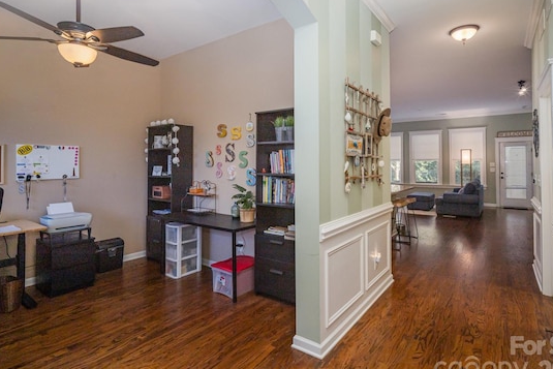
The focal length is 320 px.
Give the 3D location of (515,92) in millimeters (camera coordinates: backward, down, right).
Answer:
(-6463, -1938, 5025)

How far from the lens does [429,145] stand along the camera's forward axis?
32.8ft

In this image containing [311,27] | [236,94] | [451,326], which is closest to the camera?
[311,27]

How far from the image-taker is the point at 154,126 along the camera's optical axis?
4.36m

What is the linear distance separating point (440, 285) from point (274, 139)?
2.34 metres

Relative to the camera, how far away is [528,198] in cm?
869

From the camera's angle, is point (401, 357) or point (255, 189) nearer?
point (401, 357)

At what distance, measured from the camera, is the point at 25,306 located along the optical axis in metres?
2.99

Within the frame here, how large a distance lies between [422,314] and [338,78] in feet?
6.88

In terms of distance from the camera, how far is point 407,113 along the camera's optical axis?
9116 mm

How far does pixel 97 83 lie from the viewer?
4093mm

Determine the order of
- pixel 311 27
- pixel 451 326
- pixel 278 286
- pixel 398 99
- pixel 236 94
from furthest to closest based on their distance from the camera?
pixel 398 99 → pixel 236 94 → pixel 278 286 → pixel 451 326 → pixel 311 27

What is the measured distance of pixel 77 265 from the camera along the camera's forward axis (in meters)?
3.37

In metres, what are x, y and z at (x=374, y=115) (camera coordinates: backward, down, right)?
(-3.00, -0.67, 0.95)

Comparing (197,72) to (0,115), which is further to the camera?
(197,72)

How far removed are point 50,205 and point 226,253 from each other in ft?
6.71

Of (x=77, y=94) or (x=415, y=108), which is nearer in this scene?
(x=77, y=94)

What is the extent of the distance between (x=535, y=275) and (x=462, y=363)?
223cm

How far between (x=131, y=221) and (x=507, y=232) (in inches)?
259

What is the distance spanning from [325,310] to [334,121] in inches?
52.9

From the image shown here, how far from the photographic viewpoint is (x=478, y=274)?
364 cm

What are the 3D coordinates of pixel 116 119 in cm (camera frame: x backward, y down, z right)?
(-430, -88, -214)

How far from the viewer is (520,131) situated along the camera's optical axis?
28.3ft
